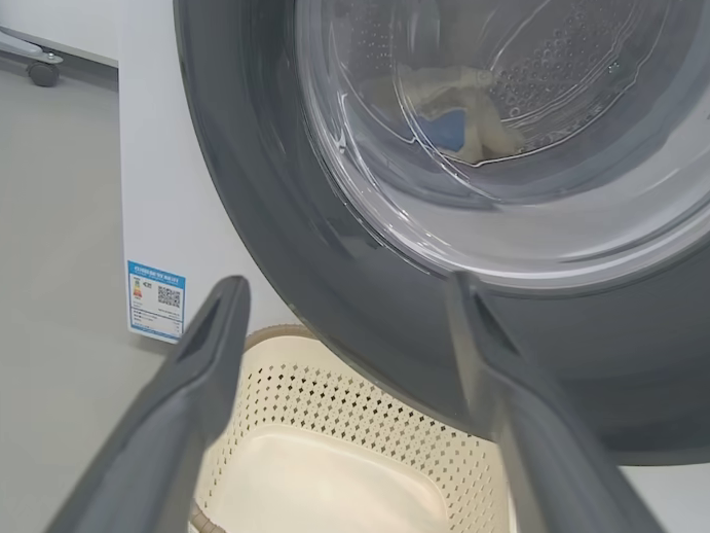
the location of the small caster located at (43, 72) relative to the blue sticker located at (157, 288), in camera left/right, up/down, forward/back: 396 mm to the left, 370 mm up and 458 mm forward
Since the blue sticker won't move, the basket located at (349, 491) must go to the left in the image to meet it.
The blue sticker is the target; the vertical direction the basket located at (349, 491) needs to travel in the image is up.
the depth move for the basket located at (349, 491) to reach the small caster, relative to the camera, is farther
